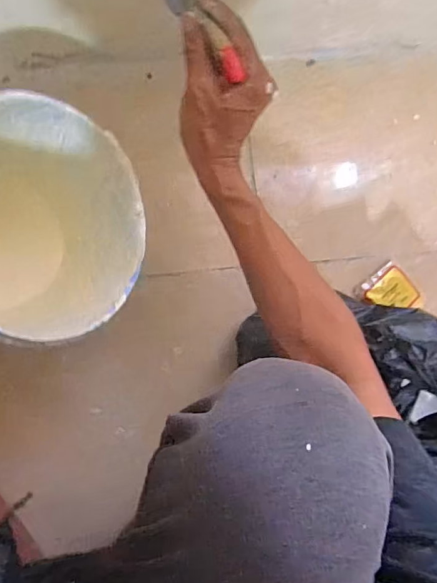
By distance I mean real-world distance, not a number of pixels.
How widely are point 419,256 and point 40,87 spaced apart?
1.911 ft

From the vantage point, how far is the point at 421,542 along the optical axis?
275mm

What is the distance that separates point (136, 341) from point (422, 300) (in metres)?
0.408

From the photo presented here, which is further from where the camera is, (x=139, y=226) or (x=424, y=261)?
(x=424, y=261)

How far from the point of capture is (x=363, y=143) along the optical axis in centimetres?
68.1

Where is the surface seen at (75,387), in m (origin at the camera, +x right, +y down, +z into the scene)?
(-0.189, 0.128, 0.579)

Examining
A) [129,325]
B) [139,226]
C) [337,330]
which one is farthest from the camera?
[129,325]

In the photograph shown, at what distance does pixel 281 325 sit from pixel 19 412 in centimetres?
36.6

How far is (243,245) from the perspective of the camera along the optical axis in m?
0.427

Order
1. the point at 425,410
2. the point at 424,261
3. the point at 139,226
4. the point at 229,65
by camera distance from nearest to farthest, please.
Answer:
the point at 229,65 → the point at 139,226 → the point at 425,410 → the point at 424,261

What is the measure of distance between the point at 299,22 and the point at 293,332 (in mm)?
458

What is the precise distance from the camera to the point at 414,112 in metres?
0.695

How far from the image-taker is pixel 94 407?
579 millimetres

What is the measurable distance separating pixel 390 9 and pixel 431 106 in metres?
0.149

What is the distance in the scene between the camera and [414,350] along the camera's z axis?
0.445 m

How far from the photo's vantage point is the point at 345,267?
0.656 meters

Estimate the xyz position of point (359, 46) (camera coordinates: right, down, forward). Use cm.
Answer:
(20.0, -35.1, 66.5)

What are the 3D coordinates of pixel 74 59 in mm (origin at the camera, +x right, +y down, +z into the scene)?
(-186, -297, 567)

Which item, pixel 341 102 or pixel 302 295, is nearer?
pixel 302 295

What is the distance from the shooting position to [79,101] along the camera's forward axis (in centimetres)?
60.8

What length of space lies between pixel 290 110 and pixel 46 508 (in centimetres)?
62.4

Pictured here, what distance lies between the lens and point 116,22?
0.566 m

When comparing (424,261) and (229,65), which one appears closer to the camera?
(229,65)
